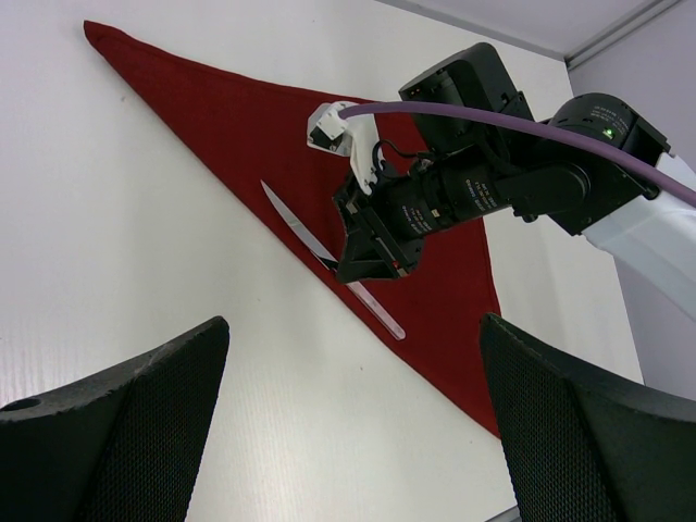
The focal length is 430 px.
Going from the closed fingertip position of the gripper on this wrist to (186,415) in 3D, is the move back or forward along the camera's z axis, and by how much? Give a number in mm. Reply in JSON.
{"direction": "back", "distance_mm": 38}

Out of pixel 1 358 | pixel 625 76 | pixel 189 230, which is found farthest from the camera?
pixel 625 76

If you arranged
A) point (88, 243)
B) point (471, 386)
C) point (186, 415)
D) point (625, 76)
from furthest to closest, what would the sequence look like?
point (625, 76) > point (471, 386) > point (88, 243) > point (186, 415)

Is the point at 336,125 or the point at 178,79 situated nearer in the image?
the point at 336,125

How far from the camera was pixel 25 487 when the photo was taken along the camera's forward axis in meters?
0.061

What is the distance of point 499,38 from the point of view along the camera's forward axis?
29.29 inches

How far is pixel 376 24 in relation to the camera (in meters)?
0.592

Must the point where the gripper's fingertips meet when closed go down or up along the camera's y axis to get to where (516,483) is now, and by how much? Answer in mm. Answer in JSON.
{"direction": "down", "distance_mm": 40}

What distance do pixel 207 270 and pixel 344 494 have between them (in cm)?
26.4

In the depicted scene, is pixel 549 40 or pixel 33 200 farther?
pixel 549 40

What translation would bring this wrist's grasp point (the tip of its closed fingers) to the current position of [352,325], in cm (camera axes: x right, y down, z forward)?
(0.0, 5.0, 32.5)

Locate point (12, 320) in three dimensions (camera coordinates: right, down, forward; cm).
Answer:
(-26.5, 4.4, 32.7)

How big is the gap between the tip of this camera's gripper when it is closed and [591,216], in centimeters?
21.2

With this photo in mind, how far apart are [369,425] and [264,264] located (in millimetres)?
206

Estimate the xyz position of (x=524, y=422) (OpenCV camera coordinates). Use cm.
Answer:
(4.3, 4.0, 10.6)

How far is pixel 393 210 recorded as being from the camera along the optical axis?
36.3cm

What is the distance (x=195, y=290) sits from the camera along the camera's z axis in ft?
1.306

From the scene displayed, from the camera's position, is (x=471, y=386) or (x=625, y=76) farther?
(x=625, y=76)

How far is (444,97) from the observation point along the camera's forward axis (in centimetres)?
29.1

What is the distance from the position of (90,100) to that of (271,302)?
25.0cm

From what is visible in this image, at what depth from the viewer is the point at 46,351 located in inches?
13.11

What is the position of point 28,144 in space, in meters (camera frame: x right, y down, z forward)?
(-0.275, -0.101, 0.356)

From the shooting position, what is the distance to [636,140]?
10.51 inches

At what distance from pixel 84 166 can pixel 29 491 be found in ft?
1.257

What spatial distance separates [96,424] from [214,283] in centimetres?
34.6

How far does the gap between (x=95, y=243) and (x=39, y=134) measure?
10.4cm

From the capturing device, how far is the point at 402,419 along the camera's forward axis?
0.483 m
